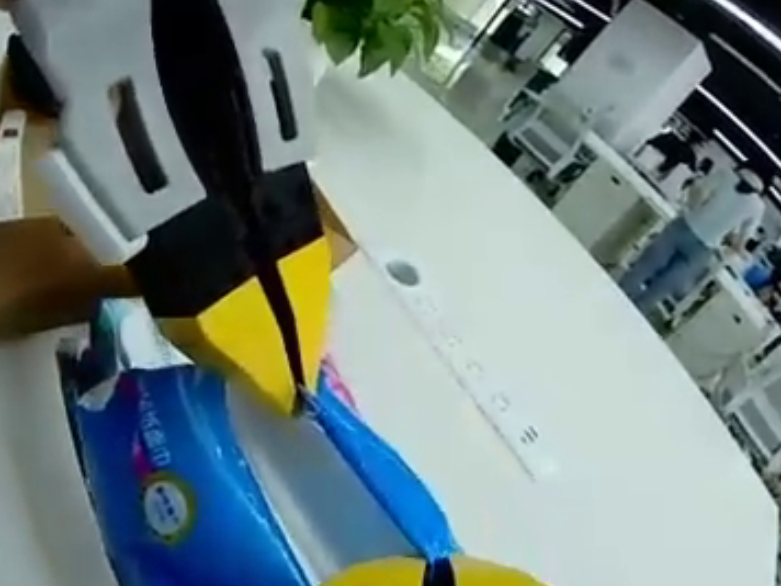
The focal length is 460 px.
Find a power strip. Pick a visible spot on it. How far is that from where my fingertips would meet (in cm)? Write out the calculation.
Where the fingertips would meet: pixel (477, 527), depth ~ 12.8 cm
Power strip: pixel (413, 290), depth ~ 47.7 cm
Forward = object depth - fingertip depth = 47.7 - 12.8 = 34.9 cm
Right of the fingertips ~ -3.8 cm
Down from the fingertips ~ -10.4 cm
Total distance = sqrt(forward**2 + right**2 + down**2) = sqrt(34.9**2 + (-3.8)**2 + (-10.4)**2) = 36.6 cm
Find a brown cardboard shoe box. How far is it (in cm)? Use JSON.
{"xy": [53, 277], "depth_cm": 19.5}
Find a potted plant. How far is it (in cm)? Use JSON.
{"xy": [376, 9], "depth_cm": 50.2}
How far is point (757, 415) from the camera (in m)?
2.134
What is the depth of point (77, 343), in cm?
22.9
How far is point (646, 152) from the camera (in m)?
4.798
